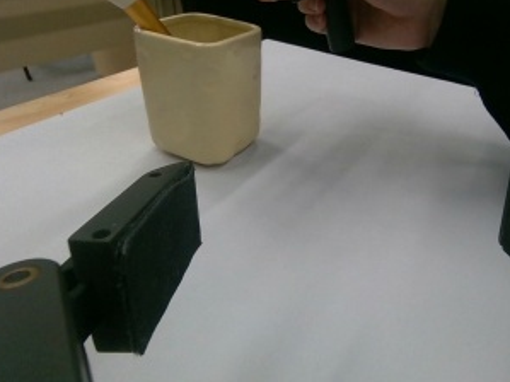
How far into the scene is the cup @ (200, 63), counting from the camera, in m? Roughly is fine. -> 0.28
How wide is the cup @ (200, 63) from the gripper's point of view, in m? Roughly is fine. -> 0.10
